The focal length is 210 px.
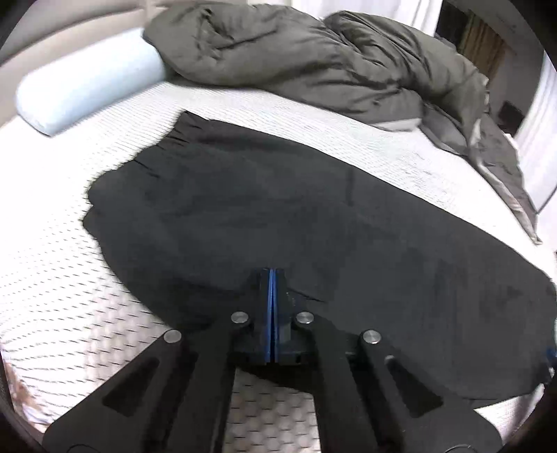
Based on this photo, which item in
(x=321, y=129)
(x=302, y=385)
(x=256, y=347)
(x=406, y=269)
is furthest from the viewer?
(x=321, y=129)

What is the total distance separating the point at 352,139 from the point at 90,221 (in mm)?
376

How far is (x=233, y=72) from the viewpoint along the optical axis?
0.37 metres

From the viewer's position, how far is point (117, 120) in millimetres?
270

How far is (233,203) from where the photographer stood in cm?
16.8

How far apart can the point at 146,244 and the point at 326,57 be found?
46.8cm

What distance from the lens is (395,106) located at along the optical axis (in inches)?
16.08

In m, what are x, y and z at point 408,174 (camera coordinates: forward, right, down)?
(0.297, 0.218, -0.083)

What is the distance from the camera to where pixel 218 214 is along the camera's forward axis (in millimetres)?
160

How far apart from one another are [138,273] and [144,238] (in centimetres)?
2.5

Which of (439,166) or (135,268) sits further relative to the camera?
(439,166)

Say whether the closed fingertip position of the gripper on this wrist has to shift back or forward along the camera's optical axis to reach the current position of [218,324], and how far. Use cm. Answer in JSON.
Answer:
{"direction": "back", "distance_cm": 5.6}

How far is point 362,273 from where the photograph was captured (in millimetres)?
153

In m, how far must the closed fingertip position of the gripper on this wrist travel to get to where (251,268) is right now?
0.02

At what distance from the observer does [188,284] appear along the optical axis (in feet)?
0.41

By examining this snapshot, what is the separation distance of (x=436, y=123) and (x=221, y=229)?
0.66m

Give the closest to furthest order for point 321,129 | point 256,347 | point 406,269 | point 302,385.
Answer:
point 256,347
point 302,385
point 406,269
point 321,129

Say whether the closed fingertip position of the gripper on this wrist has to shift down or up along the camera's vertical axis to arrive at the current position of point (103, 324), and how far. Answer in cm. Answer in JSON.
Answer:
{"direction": "down", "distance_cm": 3.2}

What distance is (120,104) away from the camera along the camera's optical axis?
0.31 m

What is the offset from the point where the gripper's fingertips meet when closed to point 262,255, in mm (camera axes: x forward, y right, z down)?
(15, -8, -14)

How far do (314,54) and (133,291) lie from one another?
49.2 cm

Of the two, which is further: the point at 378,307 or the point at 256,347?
the point at 378,307

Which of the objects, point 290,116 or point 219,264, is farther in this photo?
point 290,116

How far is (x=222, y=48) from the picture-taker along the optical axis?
1.246 feet

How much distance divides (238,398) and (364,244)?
0.495ft

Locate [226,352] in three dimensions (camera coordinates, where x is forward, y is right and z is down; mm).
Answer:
(61, -16, 41)

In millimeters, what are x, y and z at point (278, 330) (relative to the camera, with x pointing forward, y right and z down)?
(75, 1, 40)
